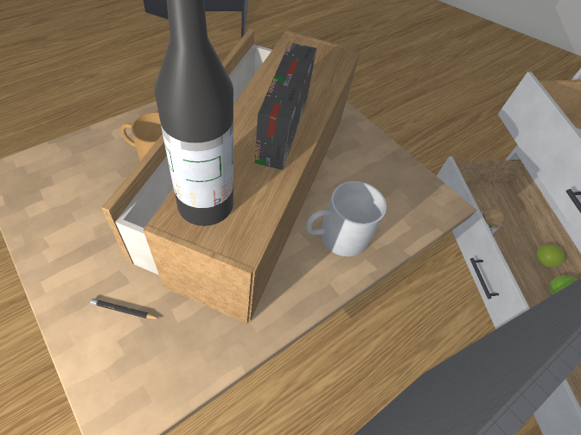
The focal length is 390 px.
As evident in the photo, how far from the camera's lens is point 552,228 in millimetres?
1374

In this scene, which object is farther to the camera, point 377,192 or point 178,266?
point 377,192

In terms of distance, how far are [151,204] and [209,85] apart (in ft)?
1.039

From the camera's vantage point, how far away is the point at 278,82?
1.774ft

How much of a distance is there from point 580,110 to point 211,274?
4.271ft

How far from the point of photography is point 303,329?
62.5 cm

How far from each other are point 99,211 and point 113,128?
0.224 m

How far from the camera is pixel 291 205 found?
0.596m

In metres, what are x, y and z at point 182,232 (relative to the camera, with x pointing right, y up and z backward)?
(-0.139, -0.020, -0.495)

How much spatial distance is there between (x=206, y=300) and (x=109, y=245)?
210mm

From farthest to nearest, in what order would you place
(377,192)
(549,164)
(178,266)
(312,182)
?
(549,164) → (312,182) → (377,192) → (178,266)

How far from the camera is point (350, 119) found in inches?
36.34

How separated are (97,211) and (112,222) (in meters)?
0.196

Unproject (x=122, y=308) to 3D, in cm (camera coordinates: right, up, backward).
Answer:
(-26.4, -14.3, -59.6)

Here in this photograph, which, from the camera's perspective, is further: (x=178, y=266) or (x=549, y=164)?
(x=549, y=164)

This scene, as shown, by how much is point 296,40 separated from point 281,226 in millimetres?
413

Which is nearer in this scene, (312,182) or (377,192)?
(377,192)

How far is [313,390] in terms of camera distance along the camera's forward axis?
3.943ft

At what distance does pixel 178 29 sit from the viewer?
31.1cm

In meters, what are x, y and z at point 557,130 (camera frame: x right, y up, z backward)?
(0.663, 0.217, -1.046)

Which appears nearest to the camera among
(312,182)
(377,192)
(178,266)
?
(178,266)

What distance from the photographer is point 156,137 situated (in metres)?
0.792

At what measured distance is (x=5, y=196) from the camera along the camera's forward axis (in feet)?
2.279
